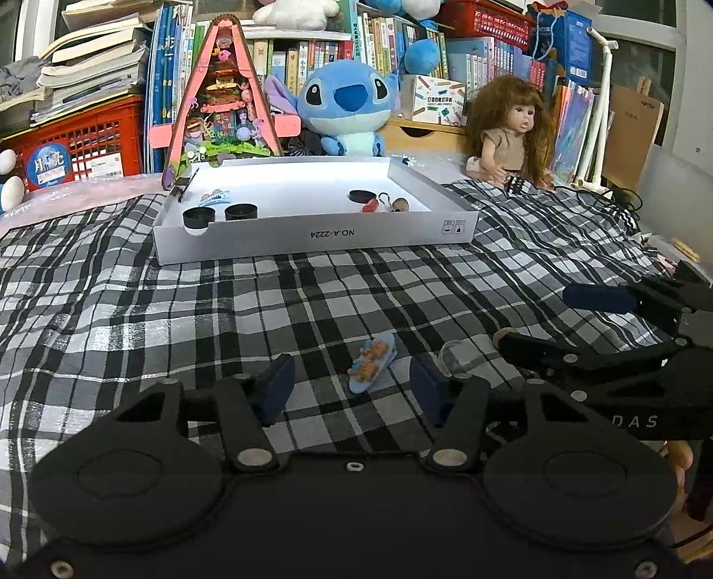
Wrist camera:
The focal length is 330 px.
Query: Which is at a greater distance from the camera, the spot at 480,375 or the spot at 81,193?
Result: The spot at 81,193.
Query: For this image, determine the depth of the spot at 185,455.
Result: 0.054 m.
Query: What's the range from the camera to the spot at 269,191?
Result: 0.388 m.
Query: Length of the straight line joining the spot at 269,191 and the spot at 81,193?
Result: 0.309 m.
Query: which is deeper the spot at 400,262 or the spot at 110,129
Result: The spot at 110,129.
